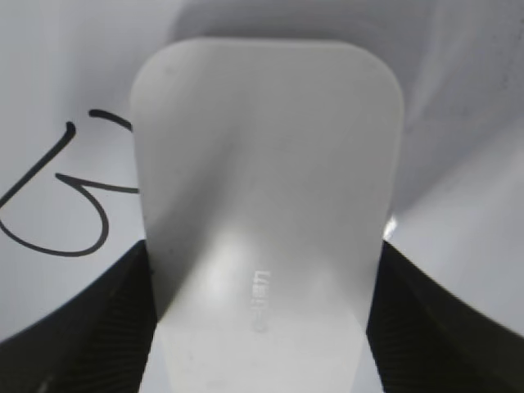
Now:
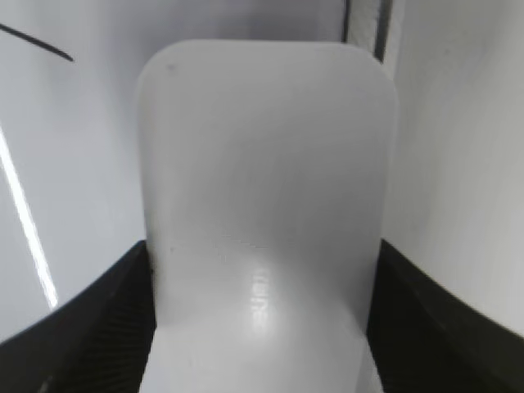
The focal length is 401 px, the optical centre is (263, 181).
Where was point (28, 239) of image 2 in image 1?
out of view
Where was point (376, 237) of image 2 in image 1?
moved
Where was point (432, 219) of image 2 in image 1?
out of view
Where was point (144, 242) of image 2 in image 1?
on the gripper
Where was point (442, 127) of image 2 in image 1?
out of view
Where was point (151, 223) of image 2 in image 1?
moved
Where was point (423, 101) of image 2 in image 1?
out of view
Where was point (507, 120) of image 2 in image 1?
out of view
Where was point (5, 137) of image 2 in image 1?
out of view
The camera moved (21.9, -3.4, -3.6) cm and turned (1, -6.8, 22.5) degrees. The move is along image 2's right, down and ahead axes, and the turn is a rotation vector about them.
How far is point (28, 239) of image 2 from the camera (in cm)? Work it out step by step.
In image 1: out of view, so can't triangulate
Depth by eye ≈ 16.3 cm
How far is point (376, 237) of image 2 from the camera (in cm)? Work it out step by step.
In image 1: it moved, so can't triangulate
Depth by eye ≈ 10.6 cm
